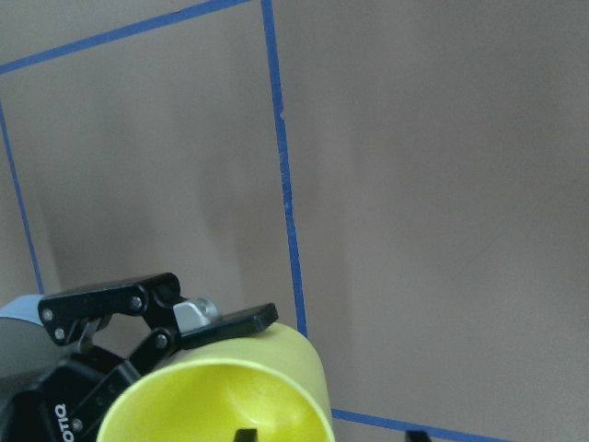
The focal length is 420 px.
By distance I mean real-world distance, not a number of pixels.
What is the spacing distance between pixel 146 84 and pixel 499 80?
0.320 metres

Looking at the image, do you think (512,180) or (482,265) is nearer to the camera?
(512,180)

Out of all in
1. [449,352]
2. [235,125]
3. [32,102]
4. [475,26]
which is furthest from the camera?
[32,102]

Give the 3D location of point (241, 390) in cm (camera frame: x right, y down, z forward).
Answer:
(-2.6, 8.3, 20.6)

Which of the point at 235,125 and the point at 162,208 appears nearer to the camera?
the point at 235,125

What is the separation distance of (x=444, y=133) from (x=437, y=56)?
0.184 ft

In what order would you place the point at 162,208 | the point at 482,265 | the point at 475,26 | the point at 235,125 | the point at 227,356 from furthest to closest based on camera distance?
the point at 162,208, the point at 235,125, the point at 482,265, the point at 475,26, the point at 227,356

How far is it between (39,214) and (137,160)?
0.192m

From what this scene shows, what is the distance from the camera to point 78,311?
0.212 metres

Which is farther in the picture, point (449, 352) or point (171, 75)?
point (171, 75)

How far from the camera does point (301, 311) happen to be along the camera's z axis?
0.407m

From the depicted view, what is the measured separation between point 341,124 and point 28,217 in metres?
0.445

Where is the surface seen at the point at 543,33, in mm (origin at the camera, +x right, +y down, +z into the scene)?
(165, -123, 280)

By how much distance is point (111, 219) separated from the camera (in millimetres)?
488

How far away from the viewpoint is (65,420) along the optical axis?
20.6 centimetres

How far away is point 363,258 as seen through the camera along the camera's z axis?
369 mm

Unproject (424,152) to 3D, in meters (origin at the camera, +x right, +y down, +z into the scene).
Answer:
(0.100, -0.052, 0.328)

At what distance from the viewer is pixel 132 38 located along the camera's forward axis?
41.9 cm

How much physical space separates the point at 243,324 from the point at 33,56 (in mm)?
464

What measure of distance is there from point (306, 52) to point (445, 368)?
11.40 inches

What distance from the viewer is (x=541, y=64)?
284mm

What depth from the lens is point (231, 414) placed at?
20.6cm

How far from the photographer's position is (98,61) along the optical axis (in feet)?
1.457
